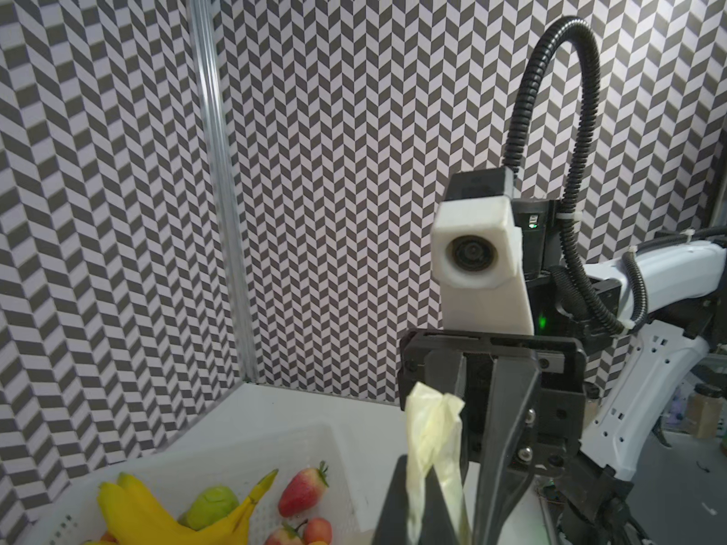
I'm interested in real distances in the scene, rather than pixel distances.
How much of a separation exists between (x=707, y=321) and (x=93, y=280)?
83.0 centimetres

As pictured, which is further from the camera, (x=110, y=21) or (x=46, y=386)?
(x=110, y=21)

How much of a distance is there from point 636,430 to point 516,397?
0.342m

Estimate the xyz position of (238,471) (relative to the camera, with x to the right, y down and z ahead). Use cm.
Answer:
(-19.3, 29.3, 48.9)

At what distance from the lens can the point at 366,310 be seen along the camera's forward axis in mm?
740

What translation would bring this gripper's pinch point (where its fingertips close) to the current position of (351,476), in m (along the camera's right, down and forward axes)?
(-0.029, 0.204, 0.318)

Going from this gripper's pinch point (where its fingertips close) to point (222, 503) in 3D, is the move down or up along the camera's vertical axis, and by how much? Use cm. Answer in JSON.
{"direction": "down", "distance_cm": 24.0}

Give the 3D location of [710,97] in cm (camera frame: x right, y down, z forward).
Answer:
(58.2, -28.2, 45.6)

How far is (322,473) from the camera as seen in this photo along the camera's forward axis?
47.7 cm

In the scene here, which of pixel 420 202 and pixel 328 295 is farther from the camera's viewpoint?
pixel 328 295

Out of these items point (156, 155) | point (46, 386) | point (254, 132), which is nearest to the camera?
point (46, 386)

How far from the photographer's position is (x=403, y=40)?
1.953 ft

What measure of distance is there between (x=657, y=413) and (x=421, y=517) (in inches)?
16.86

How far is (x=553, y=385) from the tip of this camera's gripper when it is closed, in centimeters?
10.5

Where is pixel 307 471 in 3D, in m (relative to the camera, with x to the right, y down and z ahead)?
(-0.086, 0.296, 0.478)

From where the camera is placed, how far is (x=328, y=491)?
17.97 inches

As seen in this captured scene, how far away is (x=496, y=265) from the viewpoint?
0.393 ft

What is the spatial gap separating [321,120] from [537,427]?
666 mm

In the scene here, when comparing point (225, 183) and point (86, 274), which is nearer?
point (86, 274)

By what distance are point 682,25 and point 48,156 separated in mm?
958

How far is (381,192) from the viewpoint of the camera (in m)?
0.668

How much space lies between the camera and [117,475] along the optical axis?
17.34 inches

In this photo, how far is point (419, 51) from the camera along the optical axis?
590mm

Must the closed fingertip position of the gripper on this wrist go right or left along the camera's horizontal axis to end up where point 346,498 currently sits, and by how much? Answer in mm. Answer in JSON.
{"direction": "left", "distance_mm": 36}

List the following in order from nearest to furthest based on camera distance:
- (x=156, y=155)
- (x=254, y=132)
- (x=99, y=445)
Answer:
(x=99, y=445)
(x=156, y=155)
(x=254, y=132)

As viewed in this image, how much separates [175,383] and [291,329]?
0.256m

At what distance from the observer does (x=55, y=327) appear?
19.73 inches
